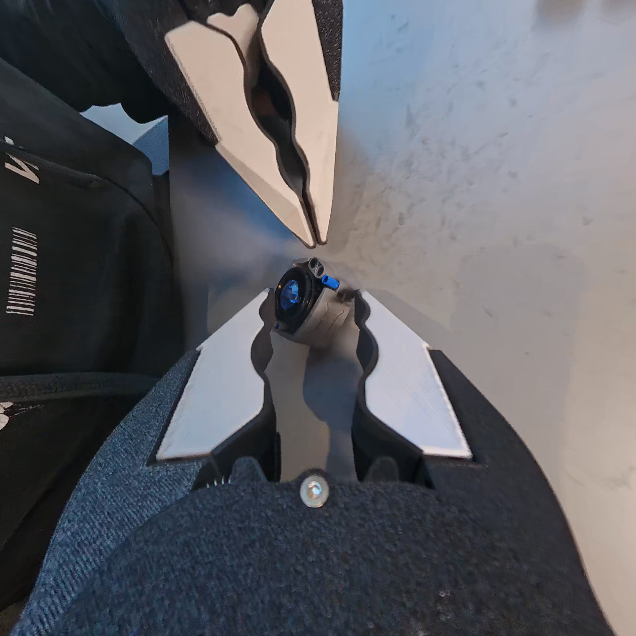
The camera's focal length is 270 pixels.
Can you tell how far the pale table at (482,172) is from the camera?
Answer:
14.4 cm
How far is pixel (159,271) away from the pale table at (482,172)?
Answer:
21.0 cm
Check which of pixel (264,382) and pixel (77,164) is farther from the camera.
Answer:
Pixel (77,164)
